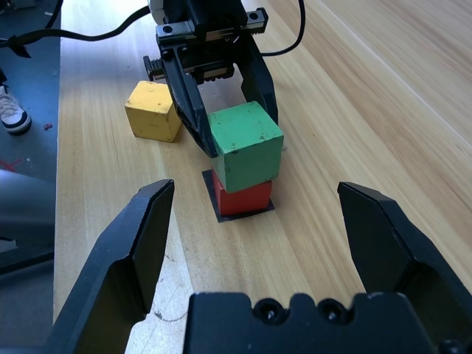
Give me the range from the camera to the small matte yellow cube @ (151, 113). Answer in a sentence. The small matte yellow cube @ (151, 113) sits 9.7 inches from the camera.
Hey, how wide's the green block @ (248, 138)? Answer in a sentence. In reality, the green block @ (248, 138) is 1.7 inches wide.
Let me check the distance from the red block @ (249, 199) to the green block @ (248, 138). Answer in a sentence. Taking depth into account, the red block @ (249, 199) and the green block @ (248, 138) are 2.3 inches apart.
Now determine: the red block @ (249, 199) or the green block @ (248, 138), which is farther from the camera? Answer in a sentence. Seen from the camera, of the red block @ (249, 199) and the green block @ (248, 138) the further one is the red block.
